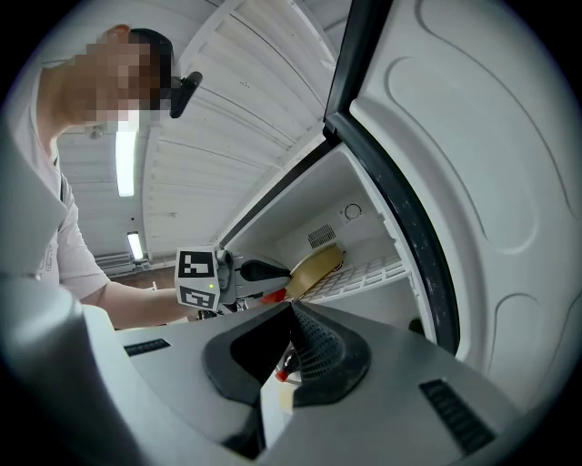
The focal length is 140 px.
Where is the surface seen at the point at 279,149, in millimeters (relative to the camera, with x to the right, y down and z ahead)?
(-202, -1412, 2140)

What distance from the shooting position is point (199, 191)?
2.128m

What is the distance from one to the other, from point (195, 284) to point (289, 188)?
0.675 feet

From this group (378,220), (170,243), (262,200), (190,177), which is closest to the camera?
(262,200)

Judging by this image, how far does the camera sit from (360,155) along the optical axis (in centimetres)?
11.3

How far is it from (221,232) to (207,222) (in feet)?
1.797

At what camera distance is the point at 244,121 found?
1.412m

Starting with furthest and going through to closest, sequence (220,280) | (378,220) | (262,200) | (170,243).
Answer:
(170,243) > (378,220) > (262,200) > (220,280)

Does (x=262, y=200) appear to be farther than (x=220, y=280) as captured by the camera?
Yes

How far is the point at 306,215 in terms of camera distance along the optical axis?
0.383 metres

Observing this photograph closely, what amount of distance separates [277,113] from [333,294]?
2.137m

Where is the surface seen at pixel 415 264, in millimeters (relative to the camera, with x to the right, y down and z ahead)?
(149, 39, 131)

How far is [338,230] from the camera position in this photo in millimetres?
386

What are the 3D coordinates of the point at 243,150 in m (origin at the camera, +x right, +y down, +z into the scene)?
(-0.729, -1.238, 1.844)

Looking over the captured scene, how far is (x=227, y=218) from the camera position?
3.374 meters

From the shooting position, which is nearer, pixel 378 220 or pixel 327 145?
pixel 327 145

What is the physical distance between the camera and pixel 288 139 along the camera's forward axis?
201.7cm

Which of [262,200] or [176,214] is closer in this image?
[262,200]

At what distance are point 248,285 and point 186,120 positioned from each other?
6.176ft

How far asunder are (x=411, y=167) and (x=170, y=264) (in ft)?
15.843

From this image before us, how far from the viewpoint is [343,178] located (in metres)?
0.253

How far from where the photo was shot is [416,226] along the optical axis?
8.9cm

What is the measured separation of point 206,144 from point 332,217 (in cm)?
195.7
